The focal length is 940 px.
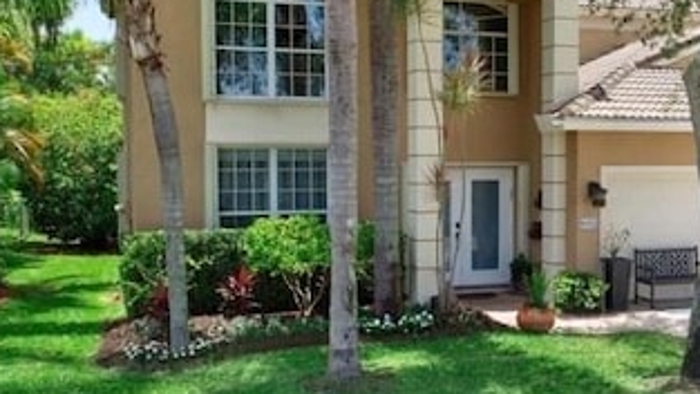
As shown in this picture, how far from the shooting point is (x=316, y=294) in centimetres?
1574

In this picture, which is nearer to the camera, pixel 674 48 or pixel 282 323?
pixel 674 48

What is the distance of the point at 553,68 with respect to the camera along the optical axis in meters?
17.0

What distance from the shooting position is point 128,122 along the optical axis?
17.6 meters

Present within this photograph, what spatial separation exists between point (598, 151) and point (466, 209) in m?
2.99

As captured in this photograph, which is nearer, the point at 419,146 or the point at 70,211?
the point at 419,146

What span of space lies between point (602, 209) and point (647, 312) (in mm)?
2018

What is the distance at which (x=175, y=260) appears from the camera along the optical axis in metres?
13.5

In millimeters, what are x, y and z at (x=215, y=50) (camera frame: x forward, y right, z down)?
(17408, -2408, -2657)

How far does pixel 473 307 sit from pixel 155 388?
6330 mm

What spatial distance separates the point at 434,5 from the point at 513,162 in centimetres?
393

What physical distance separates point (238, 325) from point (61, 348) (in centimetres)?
280

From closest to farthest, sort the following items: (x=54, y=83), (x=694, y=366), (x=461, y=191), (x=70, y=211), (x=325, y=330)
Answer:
(x=694, y=366) < (x=325, y=330) < (x=461, y=191) < (x=70, y=211) < (x=54, y=83)

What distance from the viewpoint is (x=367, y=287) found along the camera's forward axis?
16.1 meters

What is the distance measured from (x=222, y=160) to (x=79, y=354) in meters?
4.65

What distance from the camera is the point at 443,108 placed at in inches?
648

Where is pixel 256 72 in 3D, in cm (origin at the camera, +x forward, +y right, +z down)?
(1768, -171, -230)

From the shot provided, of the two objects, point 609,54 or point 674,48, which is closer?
point 674,48

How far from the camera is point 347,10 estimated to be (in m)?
11.1

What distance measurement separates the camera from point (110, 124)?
103 feet

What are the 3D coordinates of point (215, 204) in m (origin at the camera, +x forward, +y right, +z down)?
(17.38, -2.41, 0.15)

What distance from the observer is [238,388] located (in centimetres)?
1169

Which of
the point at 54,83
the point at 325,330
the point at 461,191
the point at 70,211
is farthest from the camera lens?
the point at 54,83
